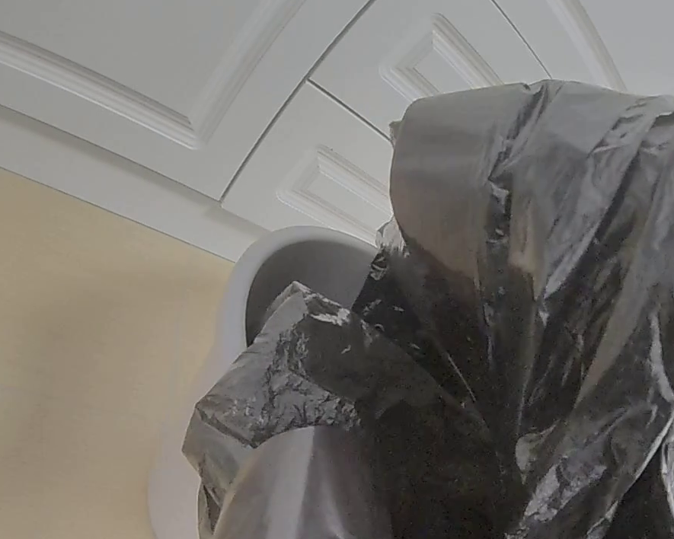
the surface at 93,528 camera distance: 24.3 cm
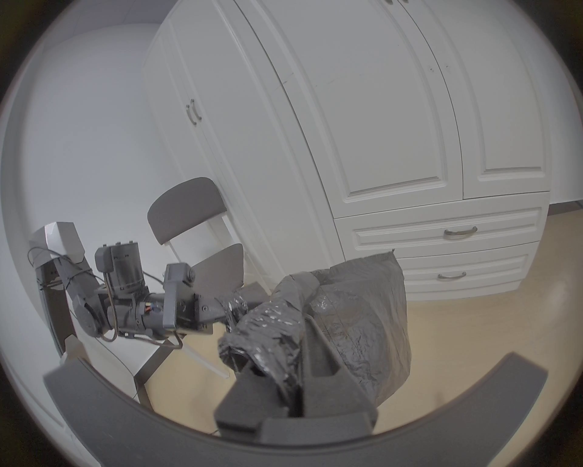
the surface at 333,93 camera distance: 30.6 cm
